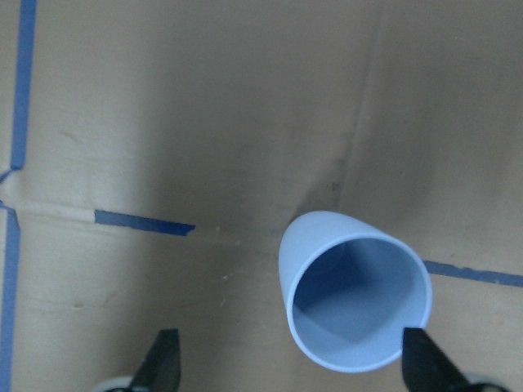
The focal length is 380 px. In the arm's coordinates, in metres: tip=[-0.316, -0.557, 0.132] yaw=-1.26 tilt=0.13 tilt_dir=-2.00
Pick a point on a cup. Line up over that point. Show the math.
Cup: at (356, 286)
Going straight down, the gripper lands at: (280, 294)
Offset right in the image ≈ 0.064 m
Offset up in the image ≈ -0.029 m, after correcting for the viewing angle (in raw pixels, the point is above the landing spot)
Image right, in the arm's axes = (cos(yaw), sin(yaw)) = (cos(-1.26), sin(-1.26)) = (0.306, -0.952)
Image up, in the arm's axes = (-sin(yaw), cos(yaw)) = (0.952, 0.306)
Move = offset right × image right + offset up × image up = 0.064 × (0.306, -0.952) + (-0.029) × (0.952, 0.306) = (-0.008, -0.070) m
New position = tip + move = (-0.316, -0.557) + (-0.008, -0.070) = (-0.324, -0.627) m
Distance to move = √((-0.008)² + (-0.070)²) = 0.070 m
Lined up already (within 0.02 m)? 0.070 ≥ 0.02, so no
